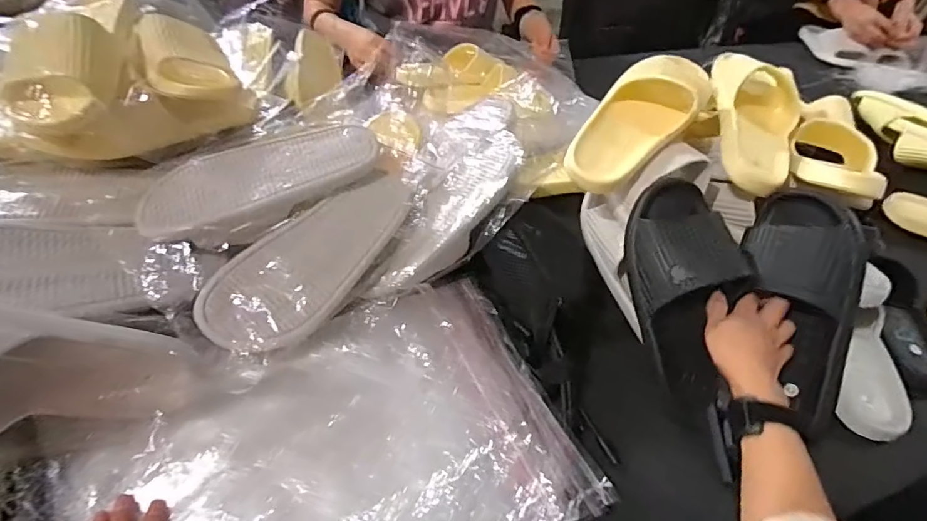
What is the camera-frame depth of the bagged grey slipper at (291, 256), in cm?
53.8
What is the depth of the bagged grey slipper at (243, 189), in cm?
53.4
